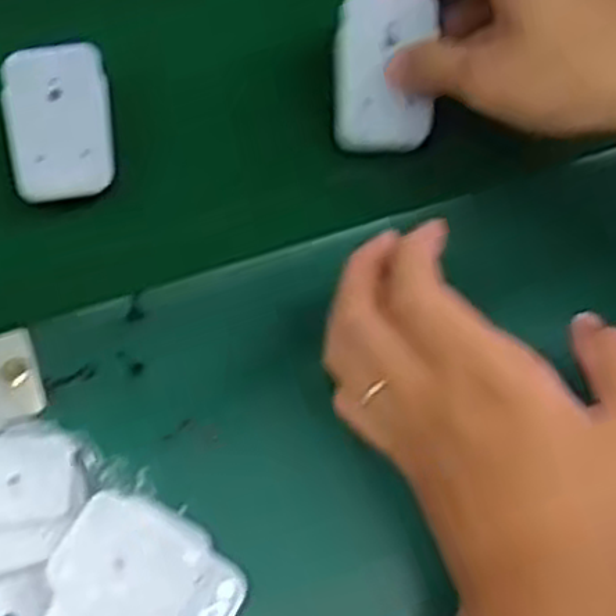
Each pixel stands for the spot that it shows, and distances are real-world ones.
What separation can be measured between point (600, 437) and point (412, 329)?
0.234ft

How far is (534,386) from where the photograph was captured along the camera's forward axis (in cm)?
34.3

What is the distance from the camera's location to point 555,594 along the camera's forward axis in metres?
0.331

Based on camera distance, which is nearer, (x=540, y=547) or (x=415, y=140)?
(x=540, y=547)

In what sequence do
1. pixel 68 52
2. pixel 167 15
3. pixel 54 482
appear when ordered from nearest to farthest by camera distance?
pixel 54 482 < pixel 68 52 < pixel 167 15

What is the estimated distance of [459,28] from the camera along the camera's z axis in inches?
19.15

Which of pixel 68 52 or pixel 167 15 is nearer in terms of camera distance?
pixel 68 52

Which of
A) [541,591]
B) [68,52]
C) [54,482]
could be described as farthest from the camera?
[68,52]

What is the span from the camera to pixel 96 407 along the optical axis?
40.7 cm

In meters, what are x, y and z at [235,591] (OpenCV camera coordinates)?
(-0.027, 0.107, 0.371)

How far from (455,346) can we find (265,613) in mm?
122

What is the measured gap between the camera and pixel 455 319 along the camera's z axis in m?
0.354

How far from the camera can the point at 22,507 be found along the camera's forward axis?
0.375m

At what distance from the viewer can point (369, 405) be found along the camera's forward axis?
0.378 meters

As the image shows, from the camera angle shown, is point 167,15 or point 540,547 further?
point 167,15

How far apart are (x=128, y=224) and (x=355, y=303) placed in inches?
17.47

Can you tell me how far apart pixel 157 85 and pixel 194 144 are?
5.6 cm

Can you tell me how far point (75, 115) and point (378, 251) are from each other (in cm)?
16.1

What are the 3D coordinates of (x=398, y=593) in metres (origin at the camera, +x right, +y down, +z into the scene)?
(0.033, 0.106, 0.370)

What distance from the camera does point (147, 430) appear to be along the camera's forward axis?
40.3 centimetres

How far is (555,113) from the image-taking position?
41.2 centimetres

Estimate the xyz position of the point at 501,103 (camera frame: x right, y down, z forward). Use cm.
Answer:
(7.8, -8.3, 42.8)

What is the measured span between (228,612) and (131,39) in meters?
0.519
